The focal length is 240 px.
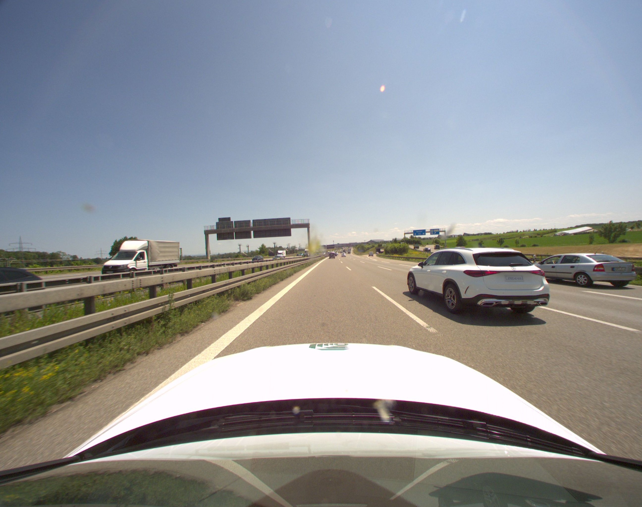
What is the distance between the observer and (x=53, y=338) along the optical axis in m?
3.00

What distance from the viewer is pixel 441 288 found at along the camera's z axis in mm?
6580

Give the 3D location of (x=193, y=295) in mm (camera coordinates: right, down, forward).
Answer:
(-3260, 1071, 5940)

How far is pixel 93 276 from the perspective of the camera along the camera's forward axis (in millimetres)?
6472

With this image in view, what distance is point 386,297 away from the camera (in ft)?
27.8

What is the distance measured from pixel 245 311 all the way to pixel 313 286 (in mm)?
5277

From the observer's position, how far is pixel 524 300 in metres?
4.07

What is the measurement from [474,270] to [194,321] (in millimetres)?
6070

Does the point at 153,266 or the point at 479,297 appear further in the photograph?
the point at 153,266

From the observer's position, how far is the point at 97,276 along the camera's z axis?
257 inches

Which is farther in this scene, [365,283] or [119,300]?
[365,283]

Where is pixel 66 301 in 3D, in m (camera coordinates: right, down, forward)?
(-3.45, 0.65, 3.20)

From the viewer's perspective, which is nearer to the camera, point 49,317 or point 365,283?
point 49,317

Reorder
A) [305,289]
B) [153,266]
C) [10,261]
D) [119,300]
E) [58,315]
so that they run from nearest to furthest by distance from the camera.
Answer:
[58,315] < [119,300] < [305,289] < [153,266] < [10,261]

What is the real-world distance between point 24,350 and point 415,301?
7886 millimetres

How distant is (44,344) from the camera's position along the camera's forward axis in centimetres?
281

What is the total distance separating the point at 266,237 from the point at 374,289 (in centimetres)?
4856

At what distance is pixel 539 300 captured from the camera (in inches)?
159

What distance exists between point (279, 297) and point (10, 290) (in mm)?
6101

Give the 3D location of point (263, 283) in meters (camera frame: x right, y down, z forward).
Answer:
(-2.64, 1.32, 10.31)

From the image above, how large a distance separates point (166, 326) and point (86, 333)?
49.2 inches

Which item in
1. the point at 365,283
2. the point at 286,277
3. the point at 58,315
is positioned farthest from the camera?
the point at 286,277

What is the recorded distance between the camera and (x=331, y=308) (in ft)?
22.1
